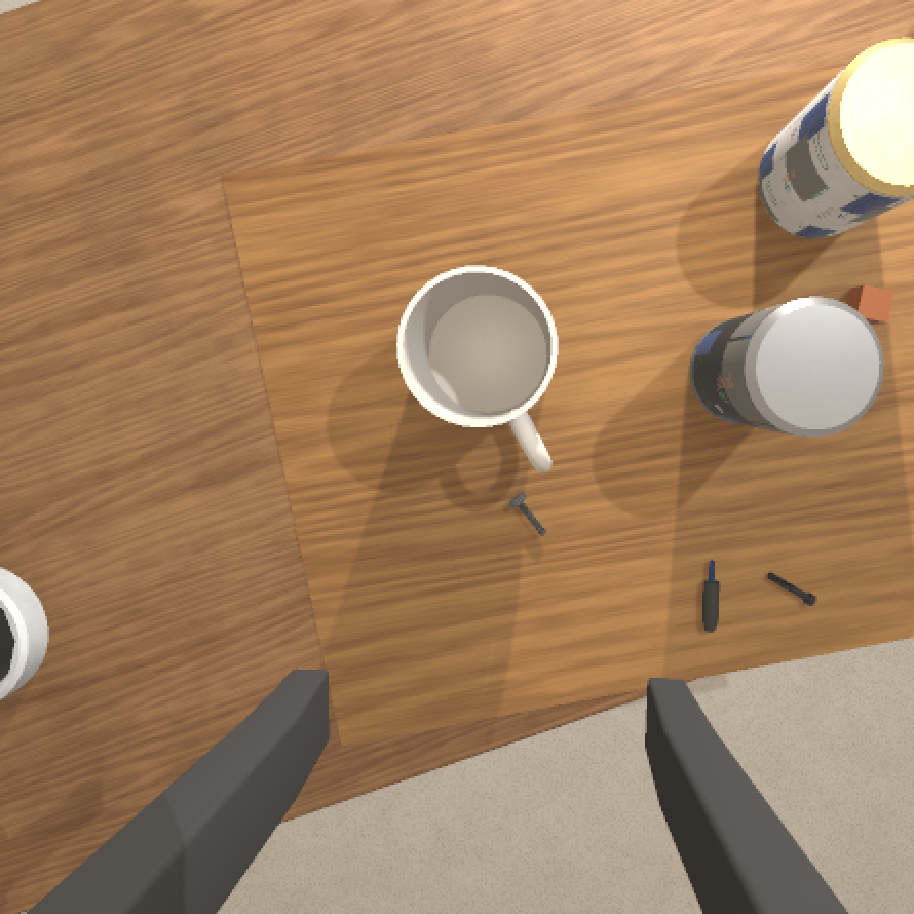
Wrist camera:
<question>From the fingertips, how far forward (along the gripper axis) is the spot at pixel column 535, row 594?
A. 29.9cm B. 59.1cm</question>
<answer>A</answer>
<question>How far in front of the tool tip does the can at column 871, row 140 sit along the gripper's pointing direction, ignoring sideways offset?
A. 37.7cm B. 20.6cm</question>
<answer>B</answer>
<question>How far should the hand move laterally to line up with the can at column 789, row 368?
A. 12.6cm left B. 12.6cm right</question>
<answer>B</answer>
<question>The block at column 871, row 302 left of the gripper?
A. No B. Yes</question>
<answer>A</answer>
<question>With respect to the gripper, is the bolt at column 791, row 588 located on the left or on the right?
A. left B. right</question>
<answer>B</answer>
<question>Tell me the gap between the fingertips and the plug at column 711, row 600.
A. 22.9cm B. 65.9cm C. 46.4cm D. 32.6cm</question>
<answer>D</answer>
